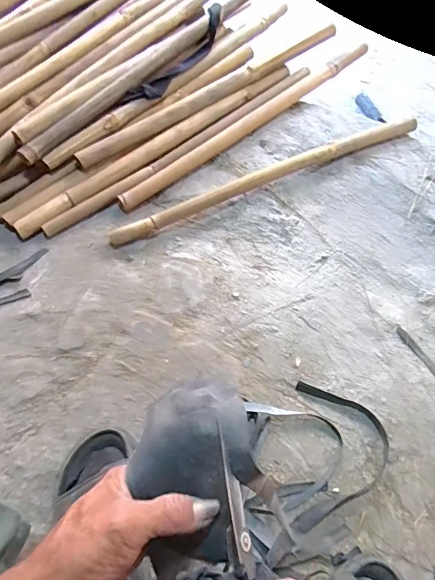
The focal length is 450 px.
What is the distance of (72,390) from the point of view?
2.200ft

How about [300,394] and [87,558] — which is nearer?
[87,558]

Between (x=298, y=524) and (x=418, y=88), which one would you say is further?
(x=418, y=88)

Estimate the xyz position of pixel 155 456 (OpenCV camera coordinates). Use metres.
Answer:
(-0.045, 0.123, 0.328)

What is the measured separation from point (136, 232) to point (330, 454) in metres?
0.483

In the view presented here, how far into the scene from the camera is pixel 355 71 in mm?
1539

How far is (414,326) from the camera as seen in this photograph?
0.743m

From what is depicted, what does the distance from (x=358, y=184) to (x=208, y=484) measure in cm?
72.2

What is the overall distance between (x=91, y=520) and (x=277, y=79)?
3.114 ft

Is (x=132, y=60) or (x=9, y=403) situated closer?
(x=9, y=403)

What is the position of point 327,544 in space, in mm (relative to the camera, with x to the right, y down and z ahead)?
(141, 327, 573)

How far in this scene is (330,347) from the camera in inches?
28.21

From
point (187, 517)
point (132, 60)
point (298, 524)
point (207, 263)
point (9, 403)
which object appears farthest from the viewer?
point (132, 60)

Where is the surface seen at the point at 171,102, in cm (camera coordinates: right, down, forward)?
(-9.4, -38.2, 90.9)

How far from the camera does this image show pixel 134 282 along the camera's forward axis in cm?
76.1

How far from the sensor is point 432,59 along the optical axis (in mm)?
1617

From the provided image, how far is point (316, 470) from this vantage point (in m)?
0.612

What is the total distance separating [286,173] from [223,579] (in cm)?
72.8

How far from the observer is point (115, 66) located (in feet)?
2.974

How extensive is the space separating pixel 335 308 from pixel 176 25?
0.723 meters

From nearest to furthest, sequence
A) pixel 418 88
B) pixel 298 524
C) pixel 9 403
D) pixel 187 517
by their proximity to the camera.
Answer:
pixel 187 517
pixel 298 524
pixel 9 403
pixel 418 88

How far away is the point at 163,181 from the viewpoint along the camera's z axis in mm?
873

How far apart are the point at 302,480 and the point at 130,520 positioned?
15.29 inches
